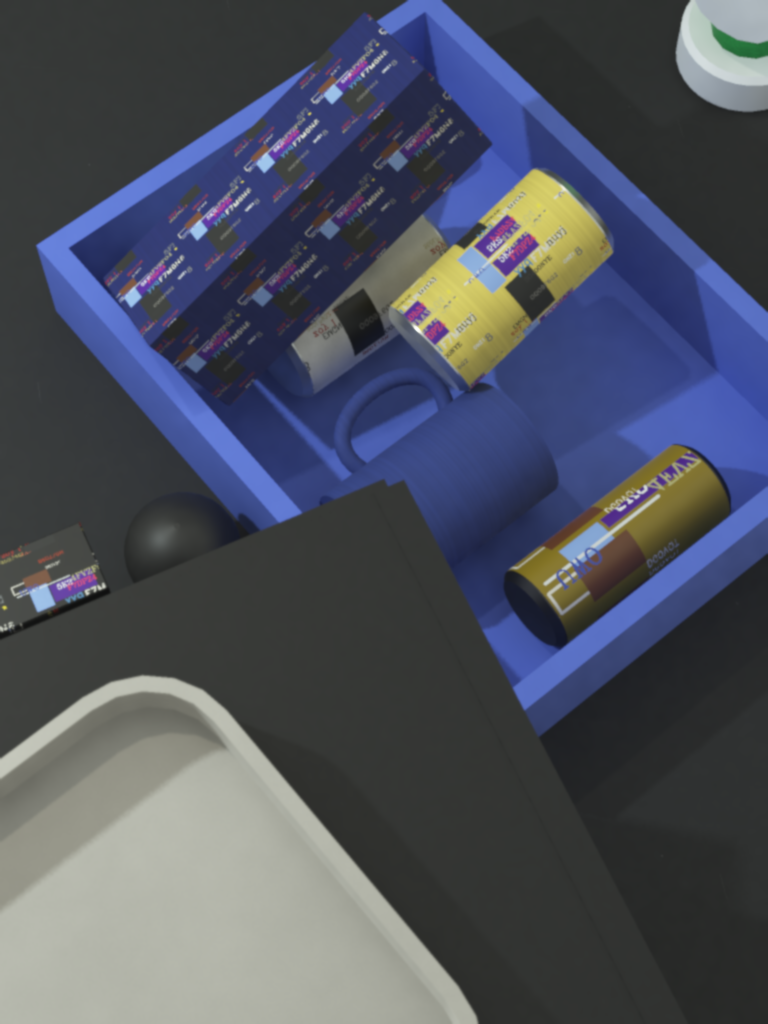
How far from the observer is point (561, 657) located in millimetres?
1051

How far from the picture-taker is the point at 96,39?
1.318m

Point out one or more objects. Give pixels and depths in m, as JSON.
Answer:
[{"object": "mug", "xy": [454, 461], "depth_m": 1.095}, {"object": "can", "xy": [617, 545], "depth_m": 1.100}]

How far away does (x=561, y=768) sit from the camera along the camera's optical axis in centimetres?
110.3

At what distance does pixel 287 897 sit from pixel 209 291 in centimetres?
50.8

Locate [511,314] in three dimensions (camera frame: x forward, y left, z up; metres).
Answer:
(1.100, -0.071, 0.110)

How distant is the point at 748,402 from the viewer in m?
1.196

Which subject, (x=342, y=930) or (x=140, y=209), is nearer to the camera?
(x=342, y=930)

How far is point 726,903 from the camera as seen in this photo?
3.511ft

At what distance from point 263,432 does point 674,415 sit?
24.8cm

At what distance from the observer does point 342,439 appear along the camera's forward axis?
3.664ft

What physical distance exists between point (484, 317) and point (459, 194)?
191 millimetres

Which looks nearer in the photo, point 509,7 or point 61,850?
point 61,850

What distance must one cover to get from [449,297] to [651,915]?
0.355 m

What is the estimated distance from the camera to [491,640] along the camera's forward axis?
1.132 m

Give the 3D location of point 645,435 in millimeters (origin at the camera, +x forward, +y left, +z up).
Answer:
(1187, -157, 46)

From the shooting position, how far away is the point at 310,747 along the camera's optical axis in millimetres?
646
